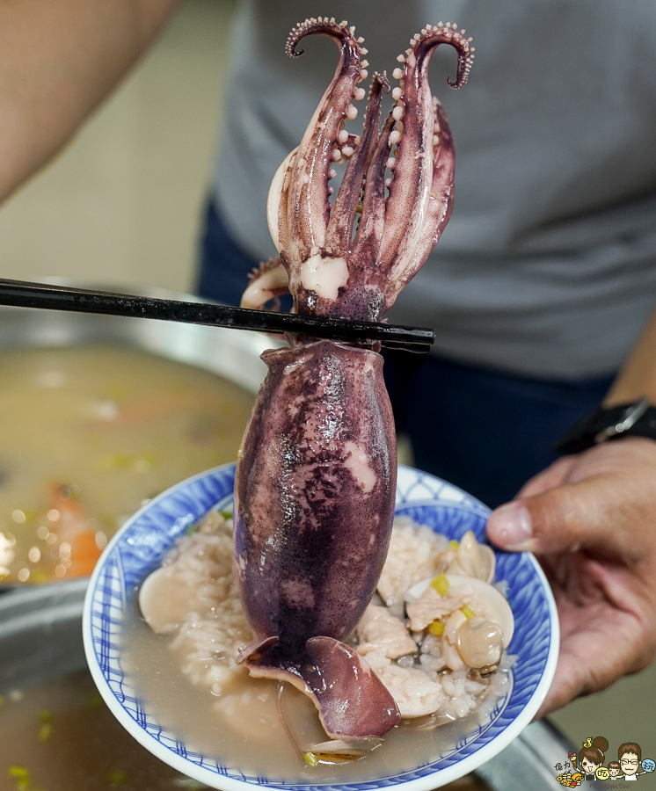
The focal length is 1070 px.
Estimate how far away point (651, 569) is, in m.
0.43
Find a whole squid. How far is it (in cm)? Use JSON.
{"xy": [330, 380], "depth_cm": 32.6}
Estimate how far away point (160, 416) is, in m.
0.53
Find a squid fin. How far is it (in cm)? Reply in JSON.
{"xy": [331, 686], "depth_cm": 33.8}
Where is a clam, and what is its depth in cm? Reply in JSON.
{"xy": [478, 626], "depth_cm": 36.0}
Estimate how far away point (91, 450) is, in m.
0.51
